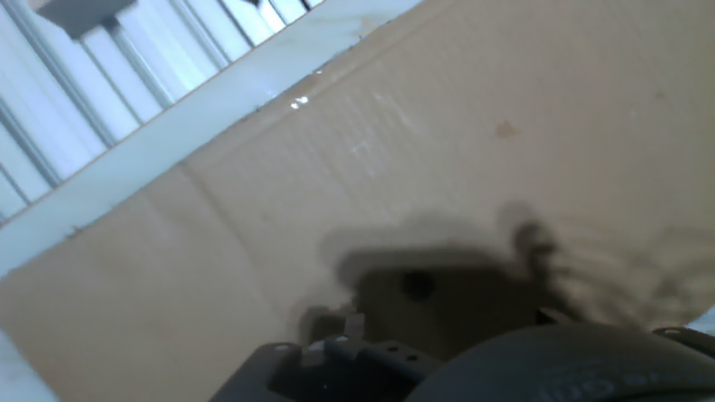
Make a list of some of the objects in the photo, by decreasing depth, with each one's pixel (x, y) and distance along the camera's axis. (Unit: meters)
brown cardboard sheet: [465, 166]; 0.341 m
small black round object: [417, 285]; 0.340 m

